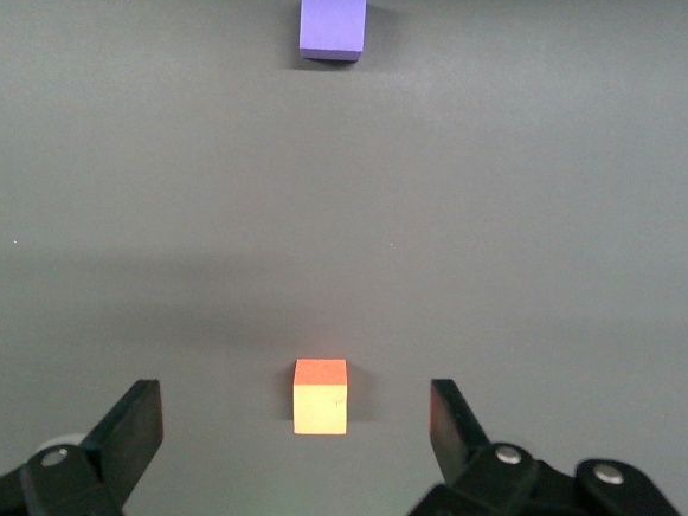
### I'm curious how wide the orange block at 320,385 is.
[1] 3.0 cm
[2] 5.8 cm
2

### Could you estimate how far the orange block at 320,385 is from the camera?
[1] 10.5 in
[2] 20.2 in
2

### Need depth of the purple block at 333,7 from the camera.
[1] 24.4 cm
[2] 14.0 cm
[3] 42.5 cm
3

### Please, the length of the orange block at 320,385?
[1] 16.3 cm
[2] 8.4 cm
2

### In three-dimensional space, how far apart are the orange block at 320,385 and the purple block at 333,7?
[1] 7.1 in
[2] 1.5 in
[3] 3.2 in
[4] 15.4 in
4

